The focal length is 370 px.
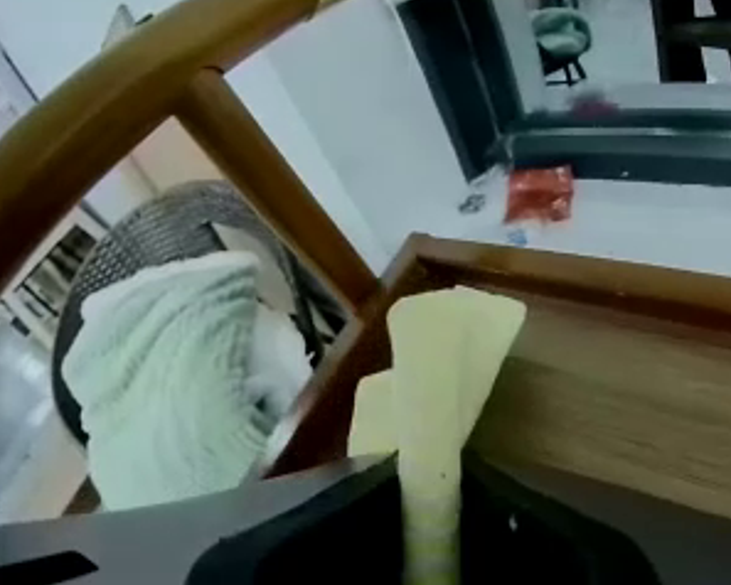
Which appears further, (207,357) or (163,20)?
(207,357)

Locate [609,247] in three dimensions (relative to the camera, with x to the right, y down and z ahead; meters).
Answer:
(0.332, -0.062, 0.440)

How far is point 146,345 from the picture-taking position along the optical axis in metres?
0.544

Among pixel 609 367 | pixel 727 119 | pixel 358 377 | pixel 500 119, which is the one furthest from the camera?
pixel 500 119

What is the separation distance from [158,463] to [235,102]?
49.6 cm

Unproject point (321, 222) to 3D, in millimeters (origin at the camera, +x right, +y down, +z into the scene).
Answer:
(-17, -27, 141)

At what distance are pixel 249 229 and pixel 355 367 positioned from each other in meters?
0.558

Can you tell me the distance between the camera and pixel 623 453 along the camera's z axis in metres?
0.083

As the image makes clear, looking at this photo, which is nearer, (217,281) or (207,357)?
(207,357)

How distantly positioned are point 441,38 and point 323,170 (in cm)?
31.1

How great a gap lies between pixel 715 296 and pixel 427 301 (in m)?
0.088

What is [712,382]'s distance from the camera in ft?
0.252

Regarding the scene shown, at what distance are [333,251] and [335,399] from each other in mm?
57

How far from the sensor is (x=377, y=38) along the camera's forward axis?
1.550 ft

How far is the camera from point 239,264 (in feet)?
2.222

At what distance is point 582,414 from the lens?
0.315 feet

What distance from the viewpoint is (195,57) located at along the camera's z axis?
0.314 ft

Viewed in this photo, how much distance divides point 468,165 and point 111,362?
696mm

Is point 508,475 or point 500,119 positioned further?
point 500,119

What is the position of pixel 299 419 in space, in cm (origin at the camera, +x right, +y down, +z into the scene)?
(-2.6, 4.7, 13.8)

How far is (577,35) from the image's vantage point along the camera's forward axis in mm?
899

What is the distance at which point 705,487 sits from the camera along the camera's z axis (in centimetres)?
6.5

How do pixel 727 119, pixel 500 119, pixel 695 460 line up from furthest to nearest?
pixel 500 119, pixel 727 119, pixel 695 460
